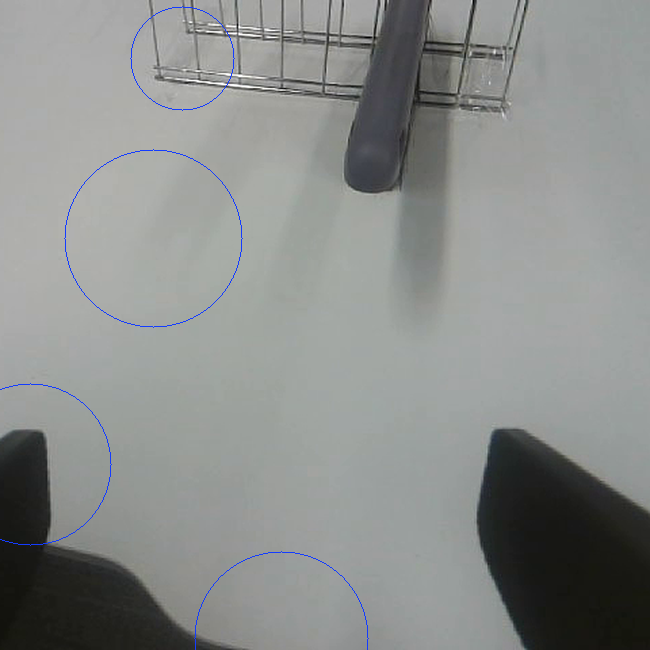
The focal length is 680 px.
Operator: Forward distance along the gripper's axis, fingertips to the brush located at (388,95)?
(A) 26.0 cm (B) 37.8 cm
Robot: A
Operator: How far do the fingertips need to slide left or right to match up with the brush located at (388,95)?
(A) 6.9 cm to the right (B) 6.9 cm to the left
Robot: A
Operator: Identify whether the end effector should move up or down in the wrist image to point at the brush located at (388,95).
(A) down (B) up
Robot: B
